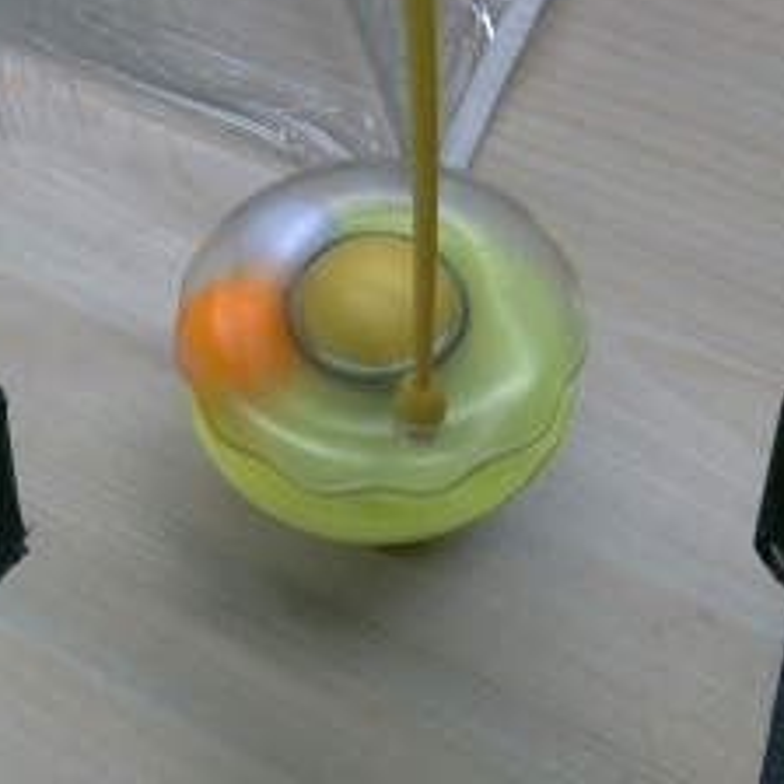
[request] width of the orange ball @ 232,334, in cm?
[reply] roughly 2.3 cm
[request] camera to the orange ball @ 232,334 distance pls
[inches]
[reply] roughly 6.0 in
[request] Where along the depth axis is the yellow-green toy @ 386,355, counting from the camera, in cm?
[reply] roughly 14.7 cm
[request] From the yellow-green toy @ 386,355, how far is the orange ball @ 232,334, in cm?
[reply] roughly 3.1 cm
